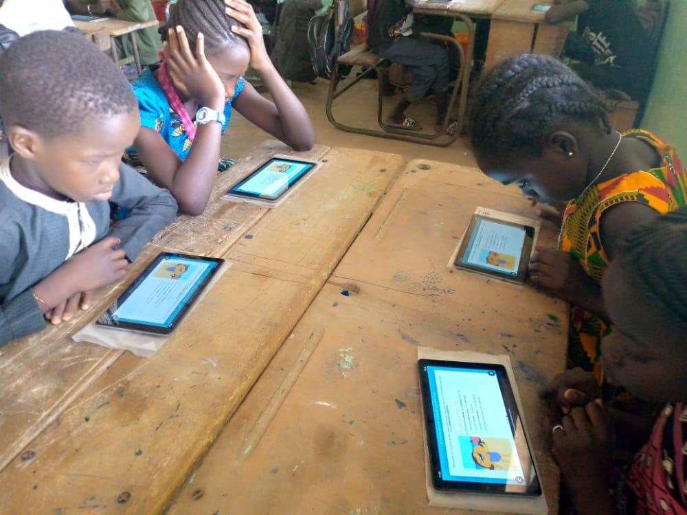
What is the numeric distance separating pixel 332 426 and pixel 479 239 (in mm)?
665

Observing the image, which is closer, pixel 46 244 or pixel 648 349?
pixel 648 349

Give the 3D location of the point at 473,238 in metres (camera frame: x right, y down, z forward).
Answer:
(0.32, -0.05, 1.23)

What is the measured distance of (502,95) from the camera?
111 centimetres

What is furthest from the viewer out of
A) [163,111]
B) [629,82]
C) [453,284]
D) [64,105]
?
[629,82]

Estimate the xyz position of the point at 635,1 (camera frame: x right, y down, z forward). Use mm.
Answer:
(2007, -1757, 3430)

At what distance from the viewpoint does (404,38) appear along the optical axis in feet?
12.0

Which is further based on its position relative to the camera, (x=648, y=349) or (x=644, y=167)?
(x=644, y=167)

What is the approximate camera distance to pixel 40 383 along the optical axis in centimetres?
79

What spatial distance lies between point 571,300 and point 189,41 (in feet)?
3.85

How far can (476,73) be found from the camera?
4133mm

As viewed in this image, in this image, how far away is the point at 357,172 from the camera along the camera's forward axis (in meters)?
1.55

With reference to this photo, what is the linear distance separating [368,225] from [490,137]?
0.36 meters

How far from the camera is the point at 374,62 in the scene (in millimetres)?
3486

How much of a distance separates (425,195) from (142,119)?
0.85 meters

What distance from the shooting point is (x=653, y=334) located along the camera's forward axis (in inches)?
26.6

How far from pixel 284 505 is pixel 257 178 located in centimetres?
102

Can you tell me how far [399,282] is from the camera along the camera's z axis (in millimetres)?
1075

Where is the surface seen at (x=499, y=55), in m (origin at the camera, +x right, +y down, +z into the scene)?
(1.05, -1.36, 3.37)

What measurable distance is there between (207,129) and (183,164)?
0.41ft

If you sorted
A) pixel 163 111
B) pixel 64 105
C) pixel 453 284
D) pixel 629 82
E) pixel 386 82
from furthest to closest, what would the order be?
pixel 386 82
pixel 629 82
pixel 163 111
pixel 453 284
pixel 64 105

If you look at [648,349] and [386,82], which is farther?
[386,82]

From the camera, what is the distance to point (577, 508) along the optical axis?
0.73 metres
